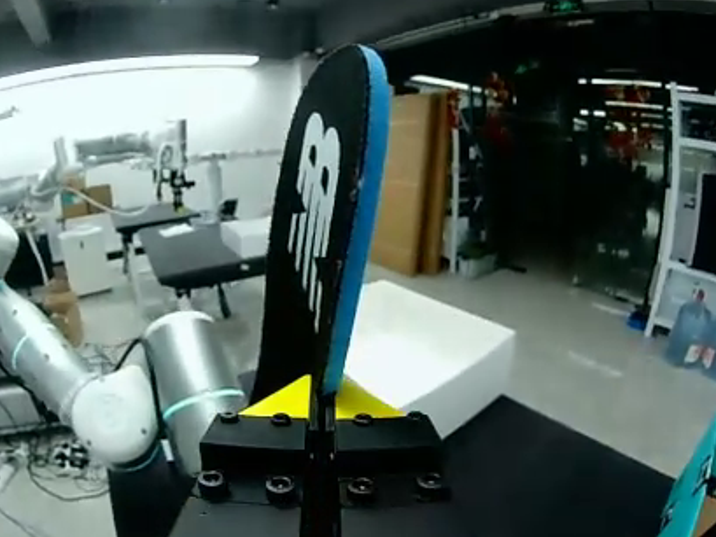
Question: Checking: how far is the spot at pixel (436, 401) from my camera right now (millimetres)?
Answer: Approx. 507 mm.

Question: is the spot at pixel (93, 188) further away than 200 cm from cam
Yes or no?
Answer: Yes.

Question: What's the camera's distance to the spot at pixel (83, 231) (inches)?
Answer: Approx. 112.7 in.

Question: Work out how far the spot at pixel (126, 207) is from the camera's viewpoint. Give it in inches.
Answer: Approx. 142.8 in.

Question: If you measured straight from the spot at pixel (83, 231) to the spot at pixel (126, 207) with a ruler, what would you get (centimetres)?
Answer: Approx. 84.3 cm.

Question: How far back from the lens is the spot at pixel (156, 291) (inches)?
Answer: Approx. 122.4 in.

